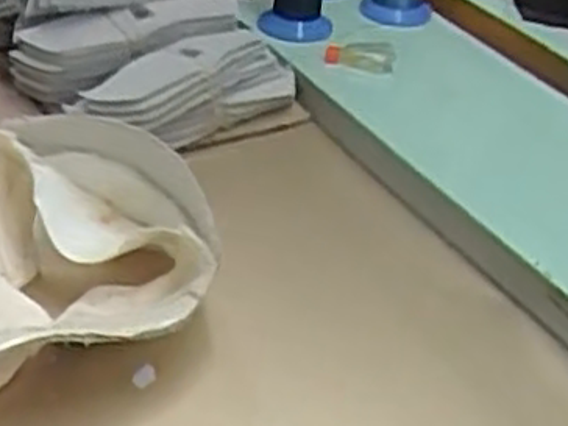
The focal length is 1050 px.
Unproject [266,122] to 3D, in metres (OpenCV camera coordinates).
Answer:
(-0.015, -0.076, 0.874)

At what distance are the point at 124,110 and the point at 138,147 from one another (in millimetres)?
119

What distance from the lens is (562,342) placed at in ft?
2.194

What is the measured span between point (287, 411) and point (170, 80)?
315mm

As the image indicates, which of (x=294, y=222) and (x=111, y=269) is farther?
(x=294, y=222)

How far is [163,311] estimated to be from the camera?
61.5 cm

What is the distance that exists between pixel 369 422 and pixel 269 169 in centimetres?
29.0

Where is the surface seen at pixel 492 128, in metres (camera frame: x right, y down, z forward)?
(0.171, -0.069, 0.864)

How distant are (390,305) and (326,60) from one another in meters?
0.302

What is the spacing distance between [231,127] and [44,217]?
0.715 feet

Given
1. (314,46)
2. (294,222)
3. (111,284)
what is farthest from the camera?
(314,46)

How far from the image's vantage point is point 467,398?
2.055 feet

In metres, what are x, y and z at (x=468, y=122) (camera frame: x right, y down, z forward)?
(0.153, -0.075, 0.871)

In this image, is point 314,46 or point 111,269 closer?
point 111,269

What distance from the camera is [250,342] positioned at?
67.8cm

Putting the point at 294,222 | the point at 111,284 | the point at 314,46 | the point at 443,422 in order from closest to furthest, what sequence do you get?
1. the point at 443,422
2. the point at 111,284
3. the point at 294,222
4. the point at 314,46

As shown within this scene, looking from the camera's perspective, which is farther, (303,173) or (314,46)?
(314,46)

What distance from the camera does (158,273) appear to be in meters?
0.693

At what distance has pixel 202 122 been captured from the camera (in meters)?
0.825

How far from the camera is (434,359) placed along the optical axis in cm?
66.8

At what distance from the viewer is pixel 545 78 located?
2.905 feet

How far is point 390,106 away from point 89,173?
1.028ft

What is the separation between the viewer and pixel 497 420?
60.6 centimetres
